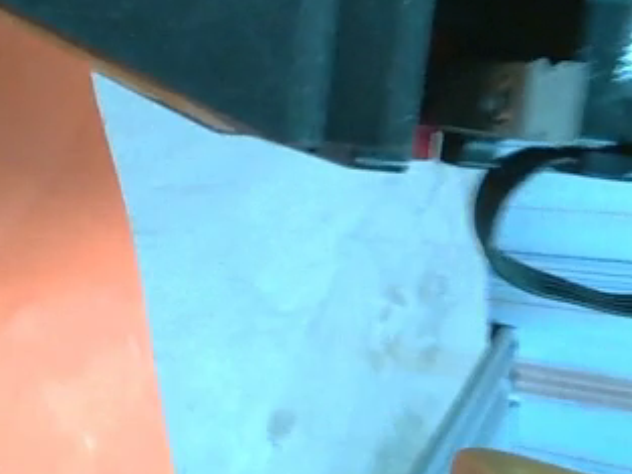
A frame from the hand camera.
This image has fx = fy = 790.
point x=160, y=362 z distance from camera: 260 mm
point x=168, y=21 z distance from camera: 68 mm
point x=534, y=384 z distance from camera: 735 mm
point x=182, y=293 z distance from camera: 268 mm
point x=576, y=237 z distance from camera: 664 mm
